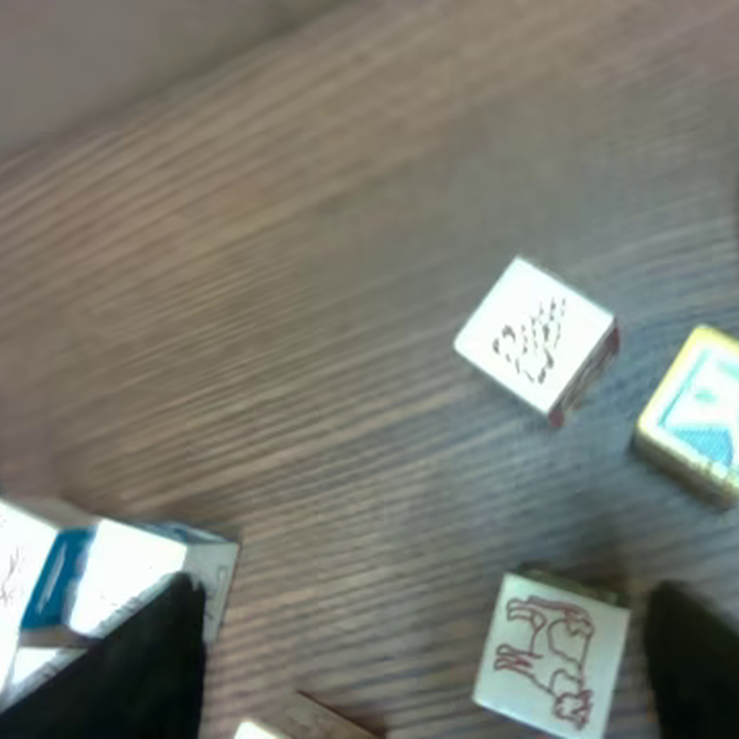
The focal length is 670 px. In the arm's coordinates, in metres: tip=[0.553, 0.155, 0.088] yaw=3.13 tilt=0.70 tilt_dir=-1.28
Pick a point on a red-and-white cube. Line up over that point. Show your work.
Red-and-white cube: at (547, 676)
Going straight down, the gripper lands at: (510, 577)
Gap right in the image ≈ 0.007 m
Gap up in the image ≈ -0.021 m
Image right, in the arm's axes = (cos(yaw), sin(yaw)) = (cos(3.13), sin(3.13)) = (-1.000, 0.012)
Image up, in the arm's axes = (-sin(yaw), cos(yaw)) = (-0.012, -1.000)
Move = gap right * image right + gap up * image up = 0.007 * (-1.000, 0.012) + (-0.021) * (-0.012, -1.000) = (-0.007, 0.021) m
Goal = tip + move = (0.553, 0.155) + (-0.007, 0.021) = (0.546, 0.176) m
Length of the move = sqrt((-0.007)^2 + 0.021^2) = 0.022 m
Lined up already (within 0.02 m)? 0.022 >= 0.02, so no
